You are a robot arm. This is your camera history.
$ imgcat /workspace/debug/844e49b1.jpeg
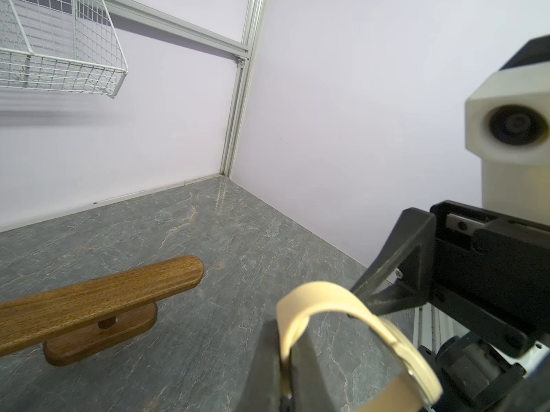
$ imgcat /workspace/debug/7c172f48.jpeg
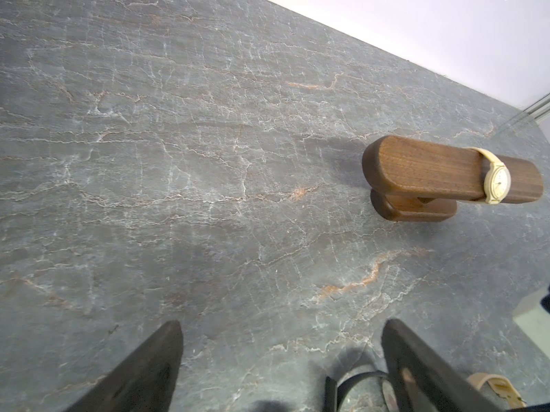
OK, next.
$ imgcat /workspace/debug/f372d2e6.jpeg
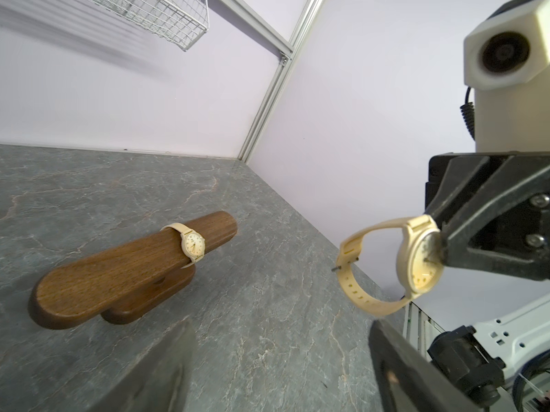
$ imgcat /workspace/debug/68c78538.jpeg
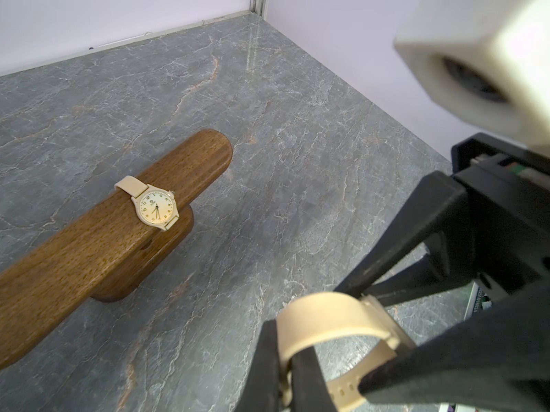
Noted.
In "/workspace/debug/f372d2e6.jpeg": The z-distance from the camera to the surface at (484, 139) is 0.147m.
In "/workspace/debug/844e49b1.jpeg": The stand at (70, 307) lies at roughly 0.274m from the camera.
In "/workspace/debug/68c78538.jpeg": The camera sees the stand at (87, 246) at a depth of 0.185m.
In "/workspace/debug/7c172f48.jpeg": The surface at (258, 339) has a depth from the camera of 0.188m.
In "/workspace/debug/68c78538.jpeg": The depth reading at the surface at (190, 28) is 0.508m.
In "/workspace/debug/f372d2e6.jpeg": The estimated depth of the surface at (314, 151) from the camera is 0.792m.
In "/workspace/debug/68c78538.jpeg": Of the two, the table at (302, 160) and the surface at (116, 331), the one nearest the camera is the surface at (116, 331).
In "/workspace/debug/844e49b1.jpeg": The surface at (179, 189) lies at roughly 0.702m from the camera.
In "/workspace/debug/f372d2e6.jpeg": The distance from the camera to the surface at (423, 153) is 0.627m.
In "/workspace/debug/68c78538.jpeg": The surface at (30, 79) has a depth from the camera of 0.350m.
